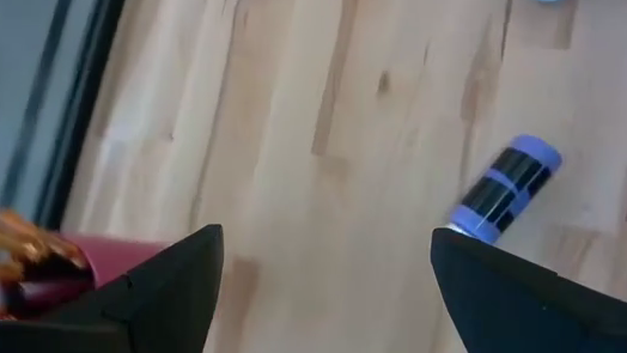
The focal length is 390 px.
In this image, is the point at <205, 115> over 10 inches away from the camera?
Yes
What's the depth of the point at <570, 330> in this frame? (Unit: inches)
2.5 inches
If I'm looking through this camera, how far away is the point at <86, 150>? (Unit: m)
0.369 meters
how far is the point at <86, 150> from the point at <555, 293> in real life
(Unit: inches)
15.9 inches
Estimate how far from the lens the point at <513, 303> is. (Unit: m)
0.075 meters
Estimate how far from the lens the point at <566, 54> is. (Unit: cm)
29.3 centimeters
